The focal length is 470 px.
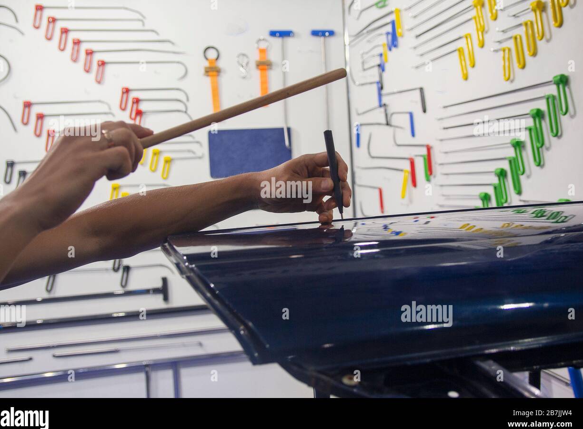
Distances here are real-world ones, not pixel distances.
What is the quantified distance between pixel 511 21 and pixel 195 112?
1502 millimetres

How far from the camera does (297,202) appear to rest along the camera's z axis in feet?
3.35

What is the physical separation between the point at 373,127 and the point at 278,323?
2.07 meters

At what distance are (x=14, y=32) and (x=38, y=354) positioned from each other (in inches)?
60.1

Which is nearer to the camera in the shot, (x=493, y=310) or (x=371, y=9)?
(x=493, y=310)

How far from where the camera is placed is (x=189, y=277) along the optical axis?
48 centimetres

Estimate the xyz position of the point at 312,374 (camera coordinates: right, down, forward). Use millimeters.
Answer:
(16, 119, 351)

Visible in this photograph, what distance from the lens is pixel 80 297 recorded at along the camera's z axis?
7.37 ft

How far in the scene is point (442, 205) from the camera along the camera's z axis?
1.87m

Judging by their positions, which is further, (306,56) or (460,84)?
(306,56)

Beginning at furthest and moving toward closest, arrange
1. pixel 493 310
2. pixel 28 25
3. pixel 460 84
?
pixel 28 25 → pixel 460 84 → pixel 493 310

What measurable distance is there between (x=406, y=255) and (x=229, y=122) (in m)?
2.00

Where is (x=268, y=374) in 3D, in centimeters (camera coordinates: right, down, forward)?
(-12, 84, 246)

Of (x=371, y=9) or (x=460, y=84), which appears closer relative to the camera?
(x=460, y=84)

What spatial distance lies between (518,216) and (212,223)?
0.57m

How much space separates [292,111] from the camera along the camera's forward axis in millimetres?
2475

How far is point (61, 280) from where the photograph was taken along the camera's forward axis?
2.24 m

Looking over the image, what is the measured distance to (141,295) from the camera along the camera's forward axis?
2318 millimetres

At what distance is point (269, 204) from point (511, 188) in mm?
906

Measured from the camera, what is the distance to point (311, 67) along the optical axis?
2484mm

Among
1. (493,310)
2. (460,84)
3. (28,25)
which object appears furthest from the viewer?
(28,25)

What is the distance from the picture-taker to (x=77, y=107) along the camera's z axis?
2277 millimetres

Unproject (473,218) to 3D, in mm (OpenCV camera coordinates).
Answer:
(330, 6, 857)
